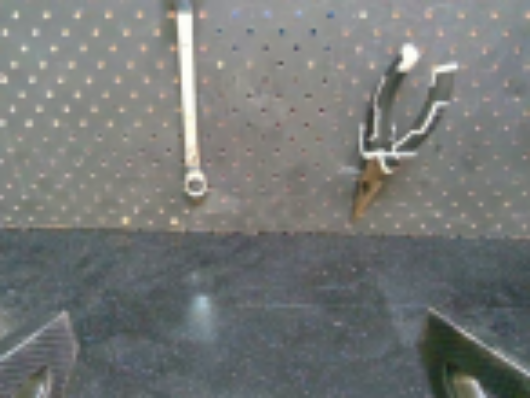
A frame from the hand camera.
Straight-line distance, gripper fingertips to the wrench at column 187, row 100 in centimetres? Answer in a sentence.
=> The Euclidean distance from the gripper fingertips to the wrench at column 187, row 100 is 25.4 cm.
